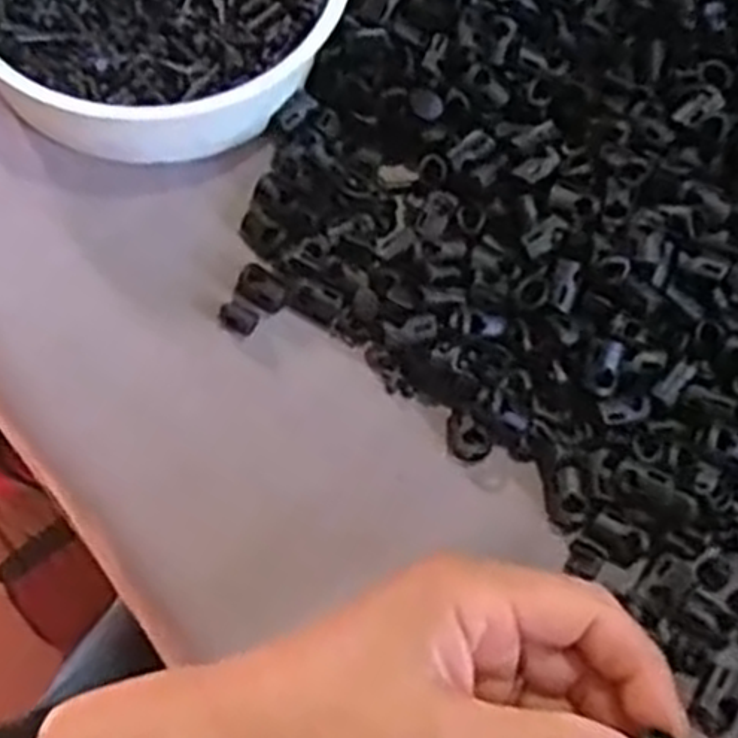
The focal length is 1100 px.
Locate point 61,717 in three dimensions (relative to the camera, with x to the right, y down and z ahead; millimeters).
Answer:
(-90, 102, 321)

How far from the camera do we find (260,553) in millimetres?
389

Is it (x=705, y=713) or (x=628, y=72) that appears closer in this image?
(x=705, y=713)

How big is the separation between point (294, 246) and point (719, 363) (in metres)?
0.161

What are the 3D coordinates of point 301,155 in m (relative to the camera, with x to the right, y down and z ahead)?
(-0.027, -0.086, 0.438)

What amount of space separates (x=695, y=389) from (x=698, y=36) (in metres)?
0.147

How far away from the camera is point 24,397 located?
1.336 ft

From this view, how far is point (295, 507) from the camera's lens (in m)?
0.394

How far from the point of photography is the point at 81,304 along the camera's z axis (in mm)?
417

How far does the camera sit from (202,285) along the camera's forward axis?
42.1cm

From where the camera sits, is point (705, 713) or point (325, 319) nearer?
point (705, 713)

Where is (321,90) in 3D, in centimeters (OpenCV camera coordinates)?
(-2.0, -11.6, 45.0)

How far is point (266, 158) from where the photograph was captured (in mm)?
446

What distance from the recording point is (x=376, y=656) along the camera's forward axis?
1.021 ft

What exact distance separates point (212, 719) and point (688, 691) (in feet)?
0.542

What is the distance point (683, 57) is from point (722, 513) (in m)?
0.182

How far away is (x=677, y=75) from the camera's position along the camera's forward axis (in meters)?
0.446

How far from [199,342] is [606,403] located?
15.1 cm

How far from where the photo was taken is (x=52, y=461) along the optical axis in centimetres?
39.9

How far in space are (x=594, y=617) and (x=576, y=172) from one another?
178 mm
